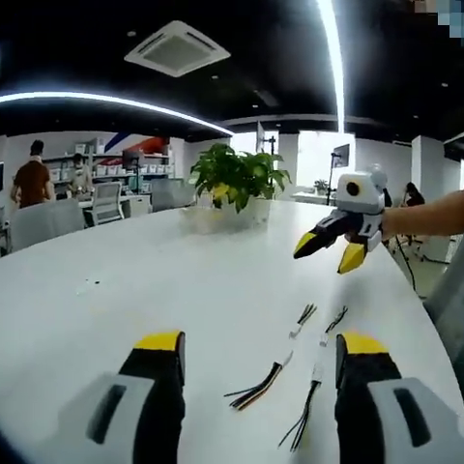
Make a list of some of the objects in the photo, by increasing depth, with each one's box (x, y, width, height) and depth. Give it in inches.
1. black wire cable: [223, 362, 59, 49], 5.7 in
2. green potted plant: [190, 143, 101, 70], 26.6 in
3. gray office chair: [91, 182, 33, 43], 83.1 in
4. computer monitor: [122, 150, 19, 19], 125.4 in
5. green potted plant: [314, 180, 14, 15], 156.4 in

